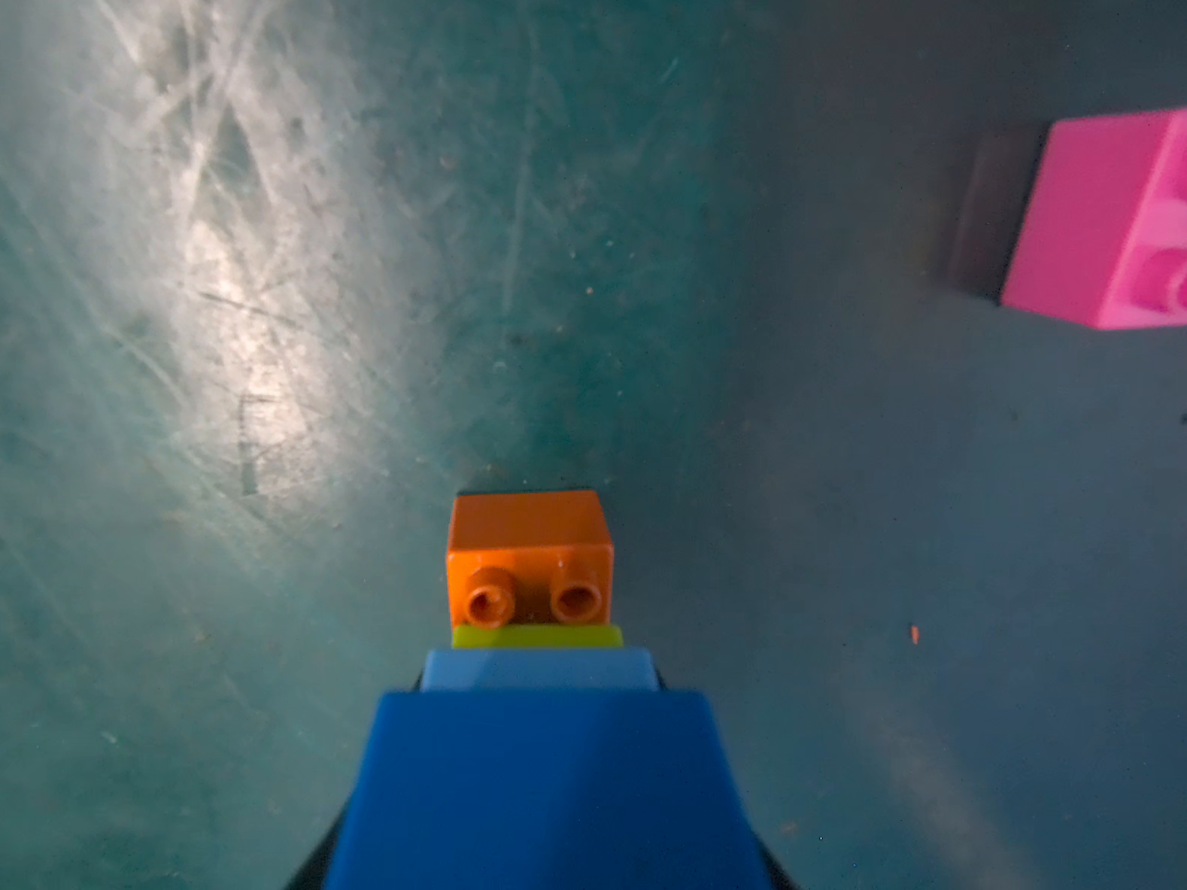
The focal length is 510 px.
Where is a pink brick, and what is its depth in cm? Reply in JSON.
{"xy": [1112, 183], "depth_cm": 8.2}
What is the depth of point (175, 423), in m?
0.099
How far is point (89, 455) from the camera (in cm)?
10.1
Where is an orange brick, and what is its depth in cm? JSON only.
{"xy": [530, 546], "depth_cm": 9.0}
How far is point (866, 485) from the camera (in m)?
0.117
